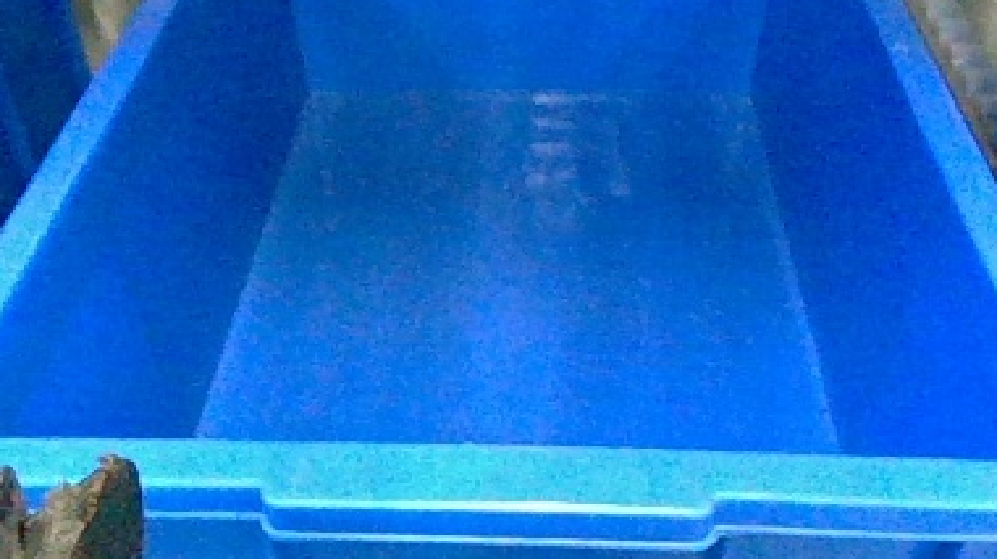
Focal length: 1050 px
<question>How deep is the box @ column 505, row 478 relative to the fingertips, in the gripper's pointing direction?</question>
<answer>Approx. 5.4 inches</answer>
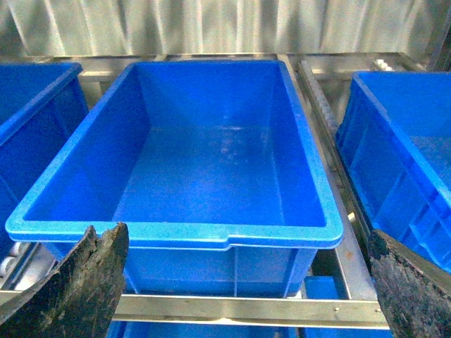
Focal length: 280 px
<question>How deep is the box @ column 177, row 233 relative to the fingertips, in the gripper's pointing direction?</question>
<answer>Approx. 5.2 inches</answer>
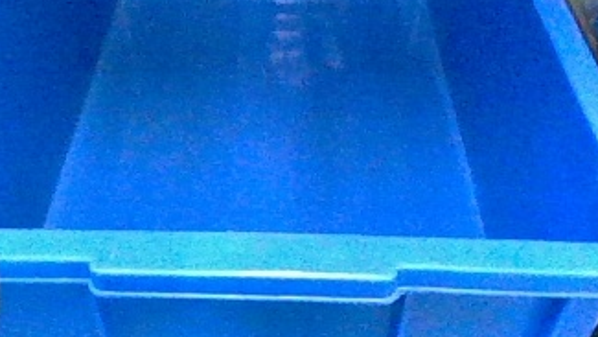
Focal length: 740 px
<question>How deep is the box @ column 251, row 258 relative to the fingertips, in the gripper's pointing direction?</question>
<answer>Approx. 5.7 inches</answer>
